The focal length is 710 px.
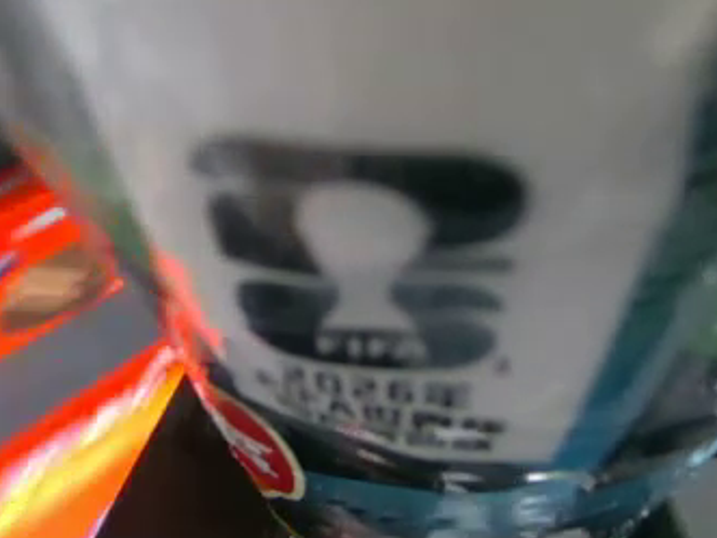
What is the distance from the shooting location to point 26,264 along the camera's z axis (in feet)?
1.377

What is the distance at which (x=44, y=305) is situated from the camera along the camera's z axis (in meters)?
0.445

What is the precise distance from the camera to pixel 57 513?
280 millimetres

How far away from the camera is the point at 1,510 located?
10.85 inches

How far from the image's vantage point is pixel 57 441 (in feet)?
0.957
